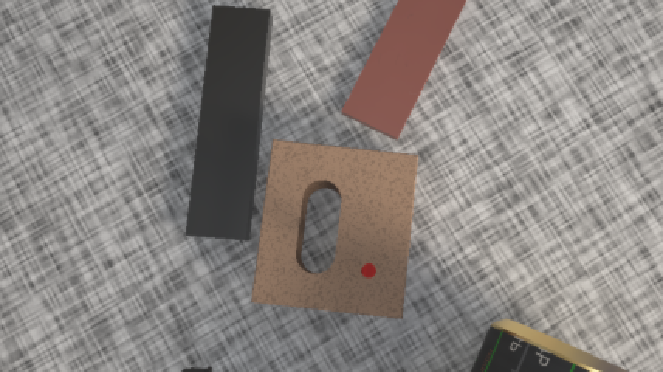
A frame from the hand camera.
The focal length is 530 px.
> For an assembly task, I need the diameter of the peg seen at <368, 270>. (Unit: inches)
0.2
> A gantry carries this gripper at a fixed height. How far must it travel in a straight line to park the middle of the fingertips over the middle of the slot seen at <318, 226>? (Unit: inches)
2.1
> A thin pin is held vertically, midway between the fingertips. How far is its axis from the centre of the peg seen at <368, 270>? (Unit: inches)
1.2
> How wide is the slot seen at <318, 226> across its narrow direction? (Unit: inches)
0.6
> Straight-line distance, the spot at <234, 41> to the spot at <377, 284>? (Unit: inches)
5.0
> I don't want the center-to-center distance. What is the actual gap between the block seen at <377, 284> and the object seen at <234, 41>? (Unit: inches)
0.3
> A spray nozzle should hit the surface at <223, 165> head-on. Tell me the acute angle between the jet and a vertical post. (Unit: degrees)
0
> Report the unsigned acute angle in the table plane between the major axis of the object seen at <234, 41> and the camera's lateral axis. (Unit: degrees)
85
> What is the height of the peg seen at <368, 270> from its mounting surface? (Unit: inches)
1.4
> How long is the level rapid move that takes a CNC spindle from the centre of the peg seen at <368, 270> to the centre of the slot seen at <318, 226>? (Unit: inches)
1.1
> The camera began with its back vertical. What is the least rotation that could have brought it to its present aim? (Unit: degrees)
80
